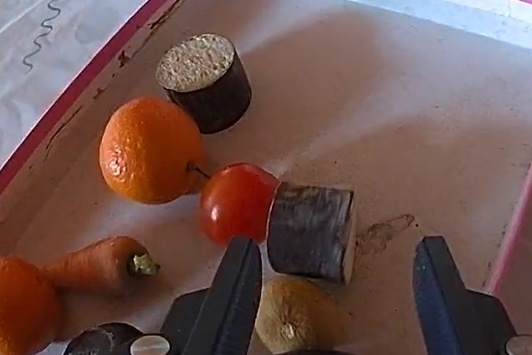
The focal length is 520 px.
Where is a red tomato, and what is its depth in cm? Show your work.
Location: (236, 203)
Edge pixels: (225, 244), (246, 163)
Span in the image = sqrt((246 - 225)**2 + (244 - 163)**2) = 84 px
True span ~ 2.9 cm
Depth = focal length * true span / span in the image = 520 * 2.9 / 84 = 18.0 cm
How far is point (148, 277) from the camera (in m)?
0.18
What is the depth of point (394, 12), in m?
0.24
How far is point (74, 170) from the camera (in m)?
0.21
